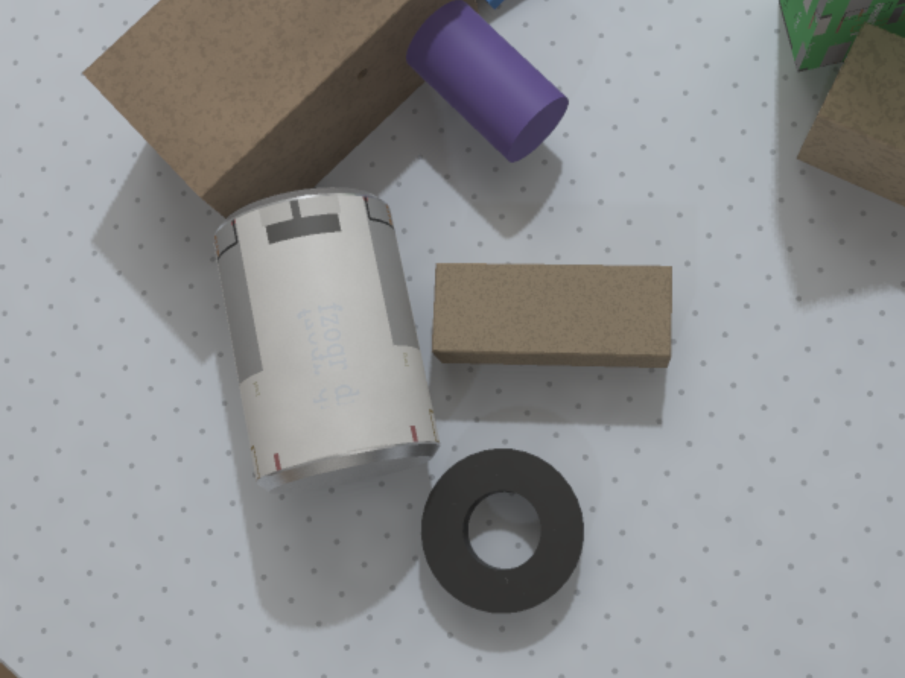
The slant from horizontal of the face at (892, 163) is 90 deg.
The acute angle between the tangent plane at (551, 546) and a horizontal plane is 0 deg.
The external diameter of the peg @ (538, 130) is 36mm.
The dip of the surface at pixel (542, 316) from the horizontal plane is 0 deg.
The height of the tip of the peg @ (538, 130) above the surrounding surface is 63mm.
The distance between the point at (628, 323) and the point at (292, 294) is 134mm.
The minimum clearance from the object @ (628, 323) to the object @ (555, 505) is 38mm.
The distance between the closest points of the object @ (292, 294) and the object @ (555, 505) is 8mm.
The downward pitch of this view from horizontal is 78 deg.
